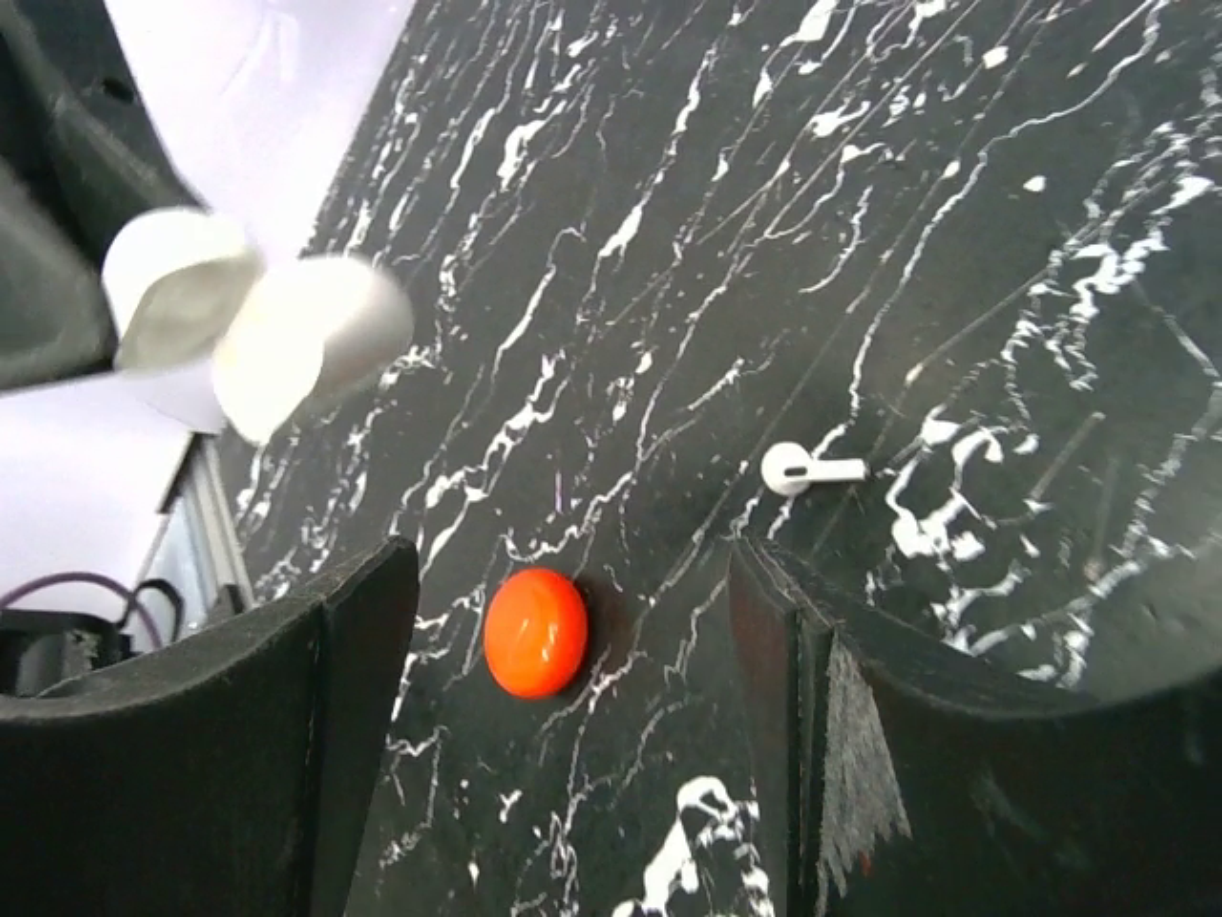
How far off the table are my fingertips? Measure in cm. Approx. 10.7 cm
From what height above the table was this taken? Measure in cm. Approx. 20.7 cm
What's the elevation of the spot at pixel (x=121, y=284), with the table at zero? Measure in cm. Approx. 18.6 cm
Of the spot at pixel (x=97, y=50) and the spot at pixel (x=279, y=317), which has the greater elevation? The spot at pixel (x=97, y=50)
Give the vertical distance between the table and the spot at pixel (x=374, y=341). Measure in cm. Approx. 14.8 cm
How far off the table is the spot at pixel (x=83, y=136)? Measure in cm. Approx. 19.2 cm
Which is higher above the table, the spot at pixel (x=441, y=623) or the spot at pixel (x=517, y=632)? The spot at pixel (x=517, y=632)
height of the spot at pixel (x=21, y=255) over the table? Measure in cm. Approx. 19.8 cm
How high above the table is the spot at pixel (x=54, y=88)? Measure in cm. Approx. 19.9 cm
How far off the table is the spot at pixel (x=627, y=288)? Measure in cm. Approx. 0.0 cm
